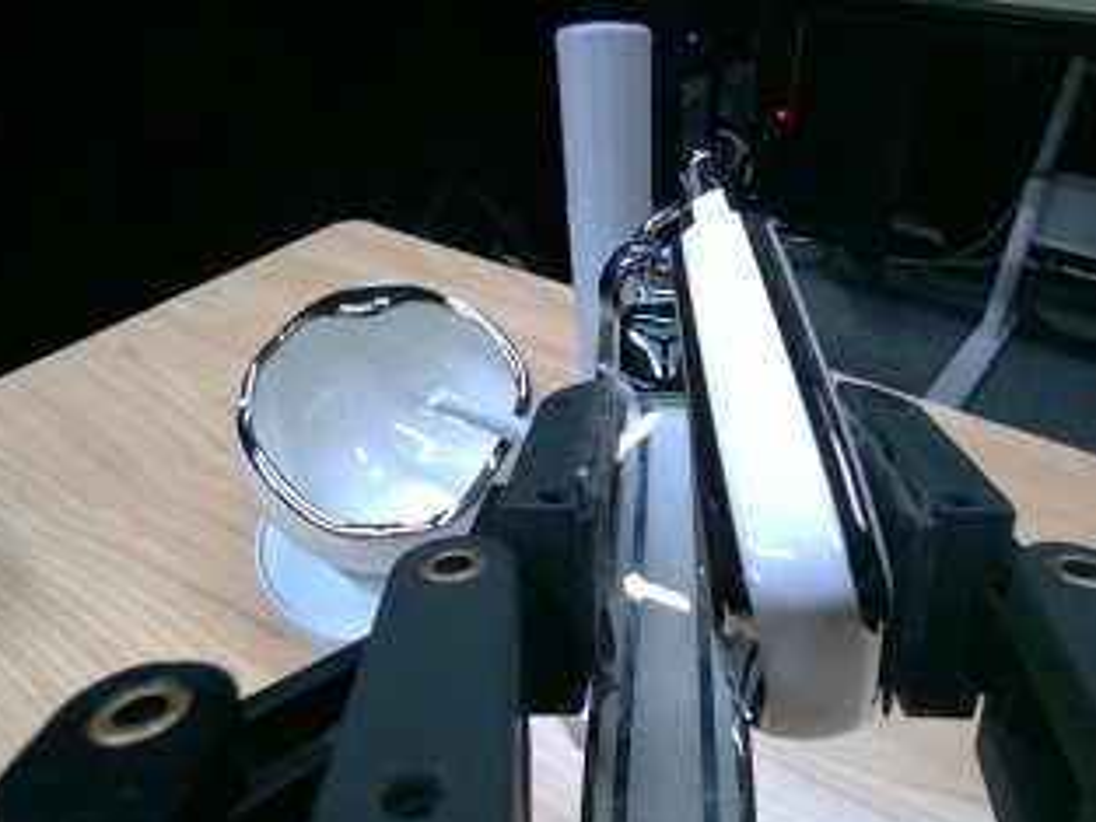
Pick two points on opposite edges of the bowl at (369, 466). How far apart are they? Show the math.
Real size ≈ 12.6 cm
Edge pixels: (271, 522), (479, 315)
Apparent size = sqrt((479 - 271)^2 + (522 - 315)^2) = 293 px
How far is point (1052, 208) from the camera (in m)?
1.464
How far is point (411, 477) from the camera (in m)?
0.389
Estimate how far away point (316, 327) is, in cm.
34.0
